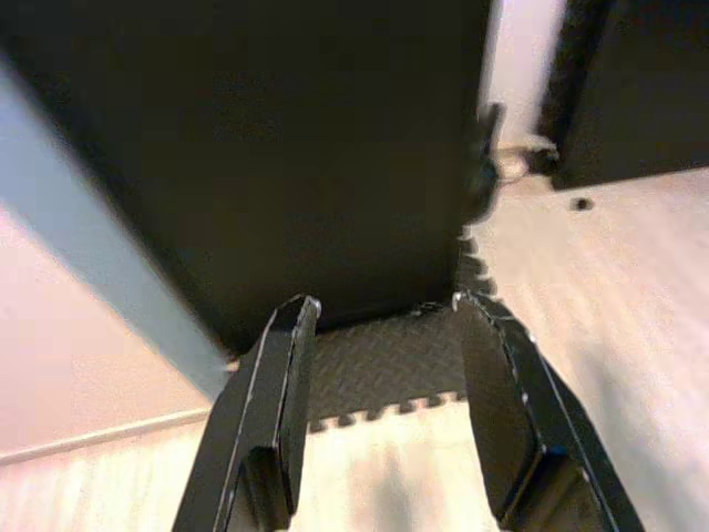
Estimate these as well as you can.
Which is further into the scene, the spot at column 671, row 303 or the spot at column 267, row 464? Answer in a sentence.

The spot at column 671, row 303 is more distant.

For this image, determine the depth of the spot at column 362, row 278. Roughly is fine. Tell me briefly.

84cm, roughly.

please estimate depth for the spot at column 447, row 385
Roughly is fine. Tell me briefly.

88cm.

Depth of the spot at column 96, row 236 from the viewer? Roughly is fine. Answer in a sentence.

That's 59cm.

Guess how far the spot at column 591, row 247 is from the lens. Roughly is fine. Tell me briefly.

Close to 104cm.

